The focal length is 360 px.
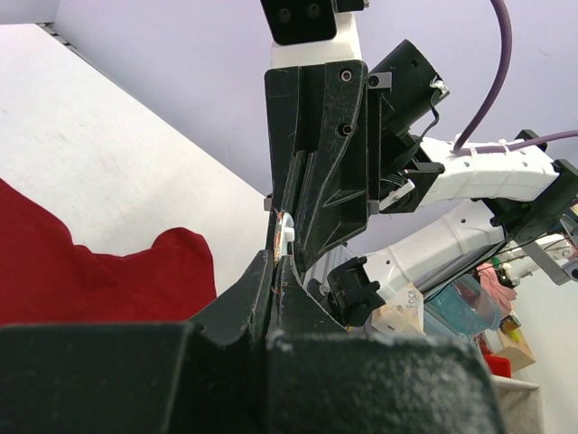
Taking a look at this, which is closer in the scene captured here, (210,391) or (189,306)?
(210,391)

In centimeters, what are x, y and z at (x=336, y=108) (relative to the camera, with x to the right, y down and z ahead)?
(2.8, -6.3, 20.0)

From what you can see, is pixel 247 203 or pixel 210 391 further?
pixel 247 203

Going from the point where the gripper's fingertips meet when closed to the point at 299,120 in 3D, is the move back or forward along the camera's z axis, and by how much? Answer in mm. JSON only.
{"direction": "forward", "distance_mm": 57}

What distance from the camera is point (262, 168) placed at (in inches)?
33.03

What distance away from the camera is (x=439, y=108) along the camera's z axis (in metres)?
0.676

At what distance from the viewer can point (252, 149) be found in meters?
0.821

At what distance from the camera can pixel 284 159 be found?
199 millimetres

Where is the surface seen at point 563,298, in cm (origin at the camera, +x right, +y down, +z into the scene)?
(185.6, 52.2, 235.9)

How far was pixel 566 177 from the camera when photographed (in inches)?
15.83

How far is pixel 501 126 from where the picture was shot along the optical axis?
0.679 meters

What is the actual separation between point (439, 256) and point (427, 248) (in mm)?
20

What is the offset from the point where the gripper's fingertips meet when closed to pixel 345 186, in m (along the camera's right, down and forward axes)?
(0.041, -0.039, 0.073)

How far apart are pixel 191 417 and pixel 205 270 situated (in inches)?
20.40

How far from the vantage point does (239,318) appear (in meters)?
0.080

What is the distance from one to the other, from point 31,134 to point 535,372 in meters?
2.743

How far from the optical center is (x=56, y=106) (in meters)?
0.587

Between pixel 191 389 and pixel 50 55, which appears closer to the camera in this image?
pixel 191 389

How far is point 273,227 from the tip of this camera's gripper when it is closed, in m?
0.030

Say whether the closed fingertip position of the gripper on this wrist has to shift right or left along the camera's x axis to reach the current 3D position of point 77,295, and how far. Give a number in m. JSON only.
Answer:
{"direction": "left", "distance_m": 0.234}

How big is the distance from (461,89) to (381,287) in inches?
16.11

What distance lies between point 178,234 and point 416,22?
54.5 cm

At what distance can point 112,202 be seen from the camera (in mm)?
528

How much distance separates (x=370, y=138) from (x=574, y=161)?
2.282 feet

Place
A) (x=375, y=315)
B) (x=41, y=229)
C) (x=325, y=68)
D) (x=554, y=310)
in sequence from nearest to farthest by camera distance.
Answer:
(x=325, y=68), (x=41, y=229), (x=375, y=315), (x=554, y=310)

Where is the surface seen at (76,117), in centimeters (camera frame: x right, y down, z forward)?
(-36.0, -17.7, 60.0)

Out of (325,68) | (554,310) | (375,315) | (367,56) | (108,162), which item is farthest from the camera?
(554,310)
